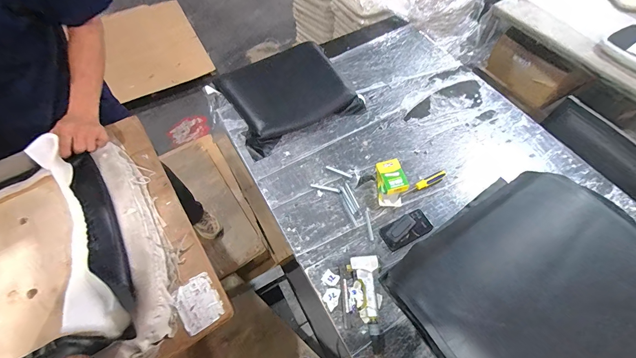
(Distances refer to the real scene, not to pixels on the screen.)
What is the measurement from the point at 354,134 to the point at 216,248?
0.91m

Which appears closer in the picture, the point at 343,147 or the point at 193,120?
the point at 343,147

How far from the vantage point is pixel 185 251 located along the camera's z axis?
0.65 meters

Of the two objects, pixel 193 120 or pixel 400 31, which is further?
pixel 193 120

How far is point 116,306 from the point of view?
494mm

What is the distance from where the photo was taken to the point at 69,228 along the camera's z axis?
1.989 feet

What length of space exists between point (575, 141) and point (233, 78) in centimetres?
138.6

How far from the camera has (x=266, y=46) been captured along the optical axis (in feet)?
8.62

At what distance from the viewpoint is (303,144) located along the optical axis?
3.828 ft

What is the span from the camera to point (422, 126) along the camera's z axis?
1.19 meters

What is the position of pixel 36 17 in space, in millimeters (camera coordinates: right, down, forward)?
(-563, -324, 605)

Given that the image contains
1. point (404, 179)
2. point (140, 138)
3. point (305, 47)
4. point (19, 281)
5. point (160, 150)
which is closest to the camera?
point (19, 281)

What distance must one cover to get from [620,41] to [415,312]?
1.83 meters

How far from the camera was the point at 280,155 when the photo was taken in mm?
1144

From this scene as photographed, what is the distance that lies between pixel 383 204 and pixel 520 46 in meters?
1.69

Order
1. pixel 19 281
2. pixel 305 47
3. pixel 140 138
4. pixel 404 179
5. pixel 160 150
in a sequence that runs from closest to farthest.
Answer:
pixel 19 281 → pixel 140 138 → pixel 404 179 → pixel 305 47 → pixel 160 150

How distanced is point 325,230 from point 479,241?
1.459 ft

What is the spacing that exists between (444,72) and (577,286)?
3.181 ft

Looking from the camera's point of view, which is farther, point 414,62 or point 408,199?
point 414,62

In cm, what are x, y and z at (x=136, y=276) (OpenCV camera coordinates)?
(-33.4, 17.9, 55.4)

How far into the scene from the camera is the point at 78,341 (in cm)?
51.6

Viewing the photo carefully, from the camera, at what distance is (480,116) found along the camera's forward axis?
3.941ft

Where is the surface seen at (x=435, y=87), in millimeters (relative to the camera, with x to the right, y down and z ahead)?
(500, -393, 1285)
